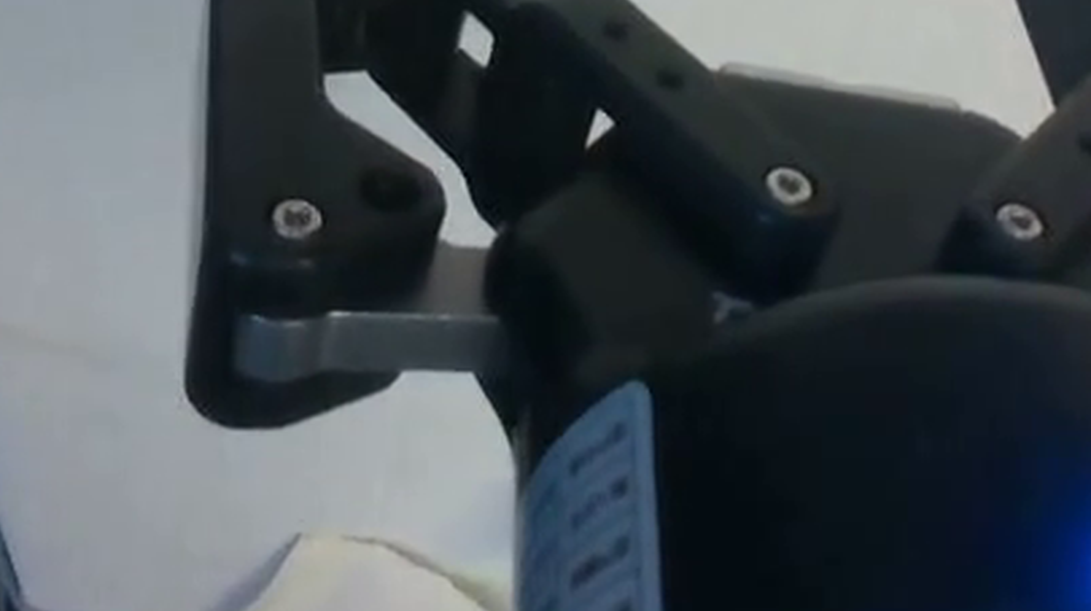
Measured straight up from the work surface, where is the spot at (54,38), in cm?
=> Approx. 0.0 centimetres.
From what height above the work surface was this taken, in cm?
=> Approx. 42.2 centimetres.
